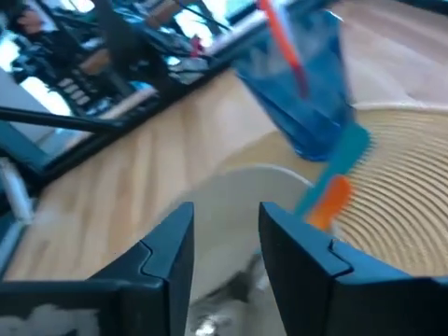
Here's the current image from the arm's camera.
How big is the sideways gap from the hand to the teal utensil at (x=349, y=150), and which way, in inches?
Close to 3.0 inches right.

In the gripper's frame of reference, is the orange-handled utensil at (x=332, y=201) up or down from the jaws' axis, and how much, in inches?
Move 1.0 inches down.

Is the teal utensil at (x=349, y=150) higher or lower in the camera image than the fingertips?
In the camera image, the teal utensil at (x=349, y=150) appears higher than the fingertips.

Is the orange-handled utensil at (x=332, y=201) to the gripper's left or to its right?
right

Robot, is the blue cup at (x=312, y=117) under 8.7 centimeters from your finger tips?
no

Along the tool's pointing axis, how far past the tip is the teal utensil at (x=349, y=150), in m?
0.075 meters from the fingertips.

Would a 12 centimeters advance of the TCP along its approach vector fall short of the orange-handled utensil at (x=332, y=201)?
no

